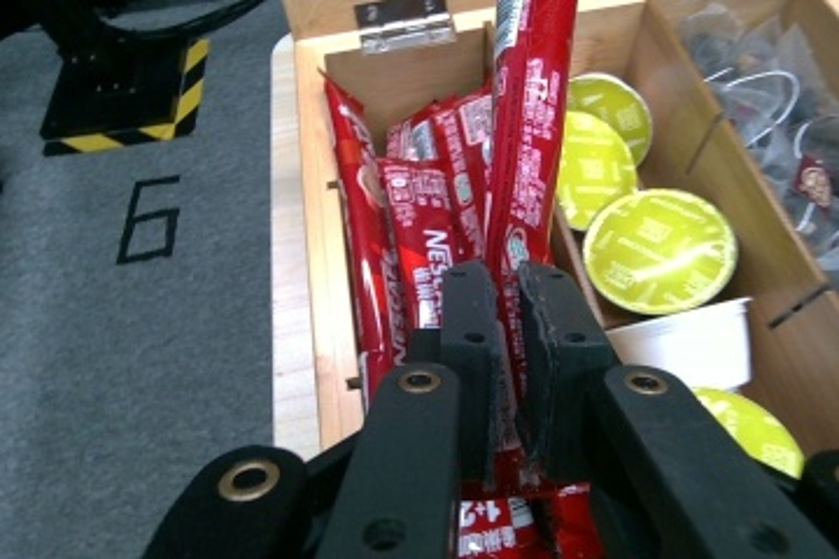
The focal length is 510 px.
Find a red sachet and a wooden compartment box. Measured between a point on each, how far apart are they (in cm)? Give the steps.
Red sachet: at (381, 336), depth ≈ 14.2 cm
Wooden compartment box: at (823, 387), depth ≈ 15.5 cm
Difference in the image plane ≈ 13.6 cm
Depth difference = 15.5 - 14.2 = 1.3 cm
Straight-line distance = √(difference in the image plane² + depth difference²) = √(13.6² + 1.3²) = 13.7 cm
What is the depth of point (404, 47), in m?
0.208
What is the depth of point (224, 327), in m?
0.908
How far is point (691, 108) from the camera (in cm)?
19.4
